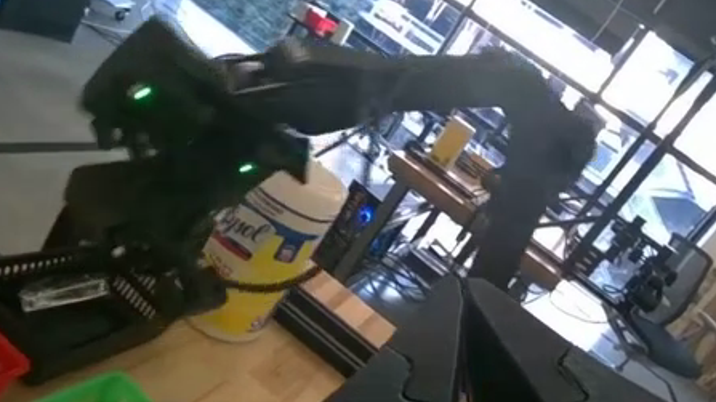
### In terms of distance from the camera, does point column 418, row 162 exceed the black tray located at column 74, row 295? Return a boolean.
true

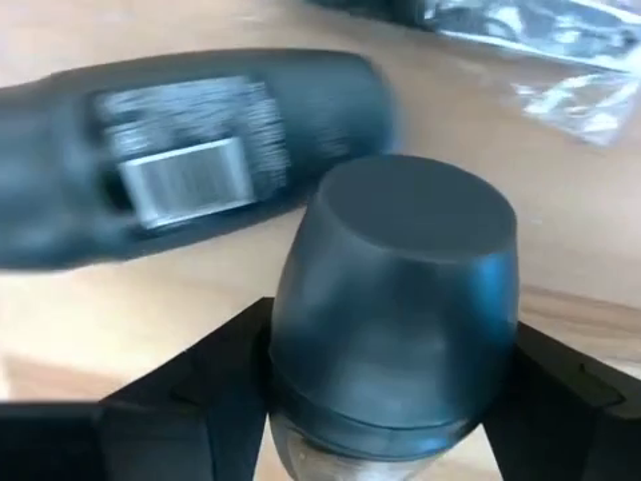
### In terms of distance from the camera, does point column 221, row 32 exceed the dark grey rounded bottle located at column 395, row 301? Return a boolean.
true

